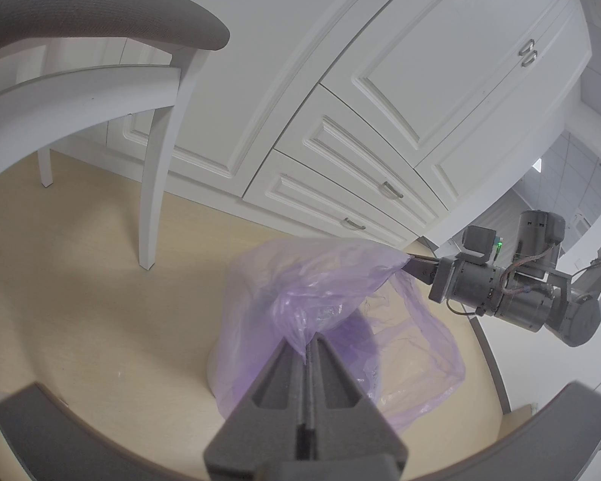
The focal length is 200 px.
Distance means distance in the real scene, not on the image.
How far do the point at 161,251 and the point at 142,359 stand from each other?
239 mm

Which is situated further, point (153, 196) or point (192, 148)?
point (192, 148)

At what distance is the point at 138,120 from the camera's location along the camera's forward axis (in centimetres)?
32.2

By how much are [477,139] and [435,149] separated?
19.0 cm

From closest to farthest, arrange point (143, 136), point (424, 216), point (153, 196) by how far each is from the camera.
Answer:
1. point (153, 196)
2. point (143, 136)
3. point (424, 216)

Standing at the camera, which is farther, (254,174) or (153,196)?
(254,174)

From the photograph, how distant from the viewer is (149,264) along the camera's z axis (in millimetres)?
352

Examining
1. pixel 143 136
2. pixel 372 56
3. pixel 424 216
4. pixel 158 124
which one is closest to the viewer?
pixel 158 124

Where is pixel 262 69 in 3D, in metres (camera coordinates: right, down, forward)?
(-0.077, -0.336, 0.305)

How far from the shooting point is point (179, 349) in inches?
12.20

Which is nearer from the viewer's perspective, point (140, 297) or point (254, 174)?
point (140, 297)

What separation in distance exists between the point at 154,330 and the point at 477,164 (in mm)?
1082

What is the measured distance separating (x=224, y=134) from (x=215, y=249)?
11.36 inches

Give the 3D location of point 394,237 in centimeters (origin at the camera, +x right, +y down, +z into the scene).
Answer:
(42.4, -1.0, 83.1)

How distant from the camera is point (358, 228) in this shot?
717 millimetres

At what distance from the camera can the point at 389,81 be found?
0.339 meters

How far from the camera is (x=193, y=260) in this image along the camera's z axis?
441 millimetres

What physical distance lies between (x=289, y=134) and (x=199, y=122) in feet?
0.689

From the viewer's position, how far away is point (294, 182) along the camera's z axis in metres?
0.539

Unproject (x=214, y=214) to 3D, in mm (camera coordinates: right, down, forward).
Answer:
(-262, -77, 567)

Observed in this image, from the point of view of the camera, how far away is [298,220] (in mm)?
658

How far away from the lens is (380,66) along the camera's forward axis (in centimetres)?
31.4

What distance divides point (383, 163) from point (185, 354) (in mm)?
670
